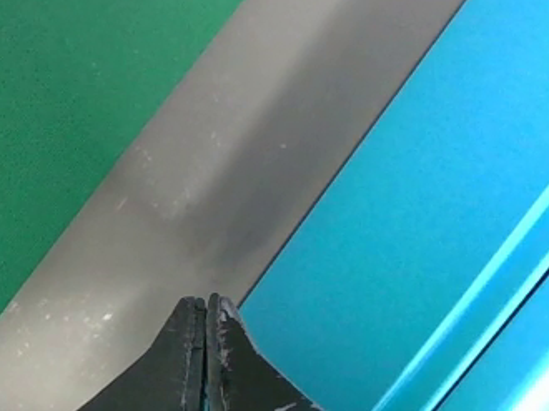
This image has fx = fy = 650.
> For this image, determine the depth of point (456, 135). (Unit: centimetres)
about 14.0 centimeters
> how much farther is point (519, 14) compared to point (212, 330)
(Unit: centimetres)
about 2.7 centimeters
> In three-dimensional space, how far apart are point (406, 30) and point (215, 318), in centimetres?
about 8.3 centimeters
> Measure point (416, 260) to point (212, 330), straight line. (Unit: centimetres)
about 4.2 centimeters
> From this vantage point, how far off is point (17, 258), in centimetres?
about 11.4 centimeters
